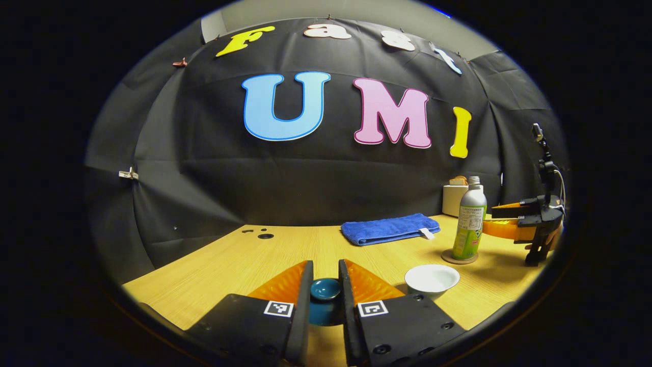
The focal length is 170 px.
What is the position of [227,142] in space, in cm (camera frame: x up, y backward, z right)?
(18.4, -49.3, -35.3)

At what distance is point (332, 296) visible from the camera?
95 millimetres

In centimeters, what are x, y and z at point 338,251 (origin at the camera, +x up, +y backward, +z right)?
(-18.4, -38.9, 3.4)

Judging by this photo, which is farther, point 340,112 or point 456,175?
point 456,175

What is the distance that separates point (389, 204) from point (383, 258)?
35.1 cm

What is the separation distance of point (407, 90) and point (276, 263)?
0.820m

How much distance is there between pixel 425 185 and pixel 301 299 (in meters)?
0.724

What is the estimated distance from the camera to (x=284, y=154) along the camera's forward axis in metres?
0.536

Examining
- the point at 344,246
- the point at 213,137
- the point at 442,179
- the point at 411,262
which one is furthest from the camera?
the point at 442,179

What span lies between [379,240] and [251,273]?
1.148 feet

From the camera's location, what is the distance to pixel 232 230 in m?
0.574

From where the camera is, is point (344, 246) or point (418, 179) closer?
point (344, 246)

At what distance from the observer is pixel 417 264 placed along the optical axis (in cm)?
26.5

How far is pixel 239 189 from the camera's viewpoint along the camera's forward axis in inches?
21.45

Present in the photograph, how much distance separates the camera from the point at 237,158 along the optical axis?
0.515 metres

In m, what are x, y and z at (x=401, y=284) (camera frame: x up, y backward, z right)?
(-0.185, -0.208, 0.129)

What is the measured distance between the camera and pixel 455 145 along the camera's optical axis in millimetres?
581

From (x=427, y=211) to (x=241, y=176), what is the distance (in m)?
0.825

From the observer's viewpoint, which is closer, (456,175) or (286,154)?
(286,154)

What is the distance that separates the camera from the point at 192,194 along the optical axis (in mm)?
489

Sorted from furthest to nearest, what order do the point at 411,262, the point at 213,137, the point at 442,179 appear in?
the point at 442,179, the point at 213,137, the point at 411,262

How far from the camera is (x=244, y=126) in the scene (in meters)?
0.489

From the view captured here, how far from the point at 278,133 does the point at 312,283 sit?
518 millimetres
